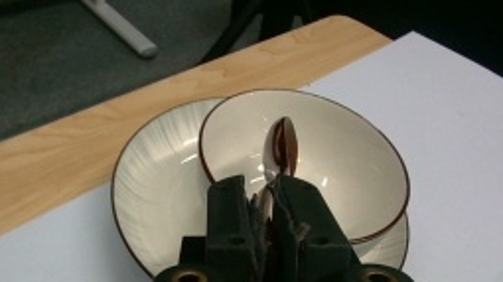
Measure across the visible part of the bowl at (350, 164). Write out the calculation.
Real size ≈ 11.3 cm
Edges: (209, 113), (406, 198)
Size in pixels = √((406 - 209)² + (198 - 113)²) = 215 px
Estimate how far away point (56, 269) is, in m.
0.244
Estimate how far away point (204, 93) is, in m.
0.404
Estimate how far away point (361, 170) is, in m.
0.249
